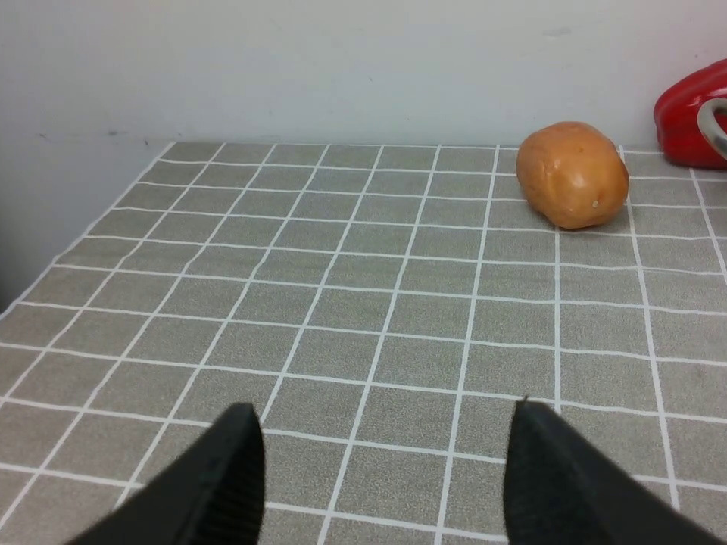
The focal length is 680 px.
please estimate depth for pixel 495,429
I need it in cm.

~31.6 cm

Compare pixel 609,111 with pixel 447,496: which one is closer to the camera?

pixel 447,496

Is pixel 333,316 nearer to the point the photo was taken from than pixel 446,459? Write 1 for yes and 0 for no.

0

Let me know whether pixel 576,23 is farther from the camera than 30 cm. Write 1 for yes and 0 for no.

1

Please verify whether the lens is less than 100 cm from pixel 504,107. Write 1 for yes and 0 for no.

1

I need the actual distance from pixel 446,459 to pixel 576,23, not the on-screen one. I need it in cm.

~35.9 cm

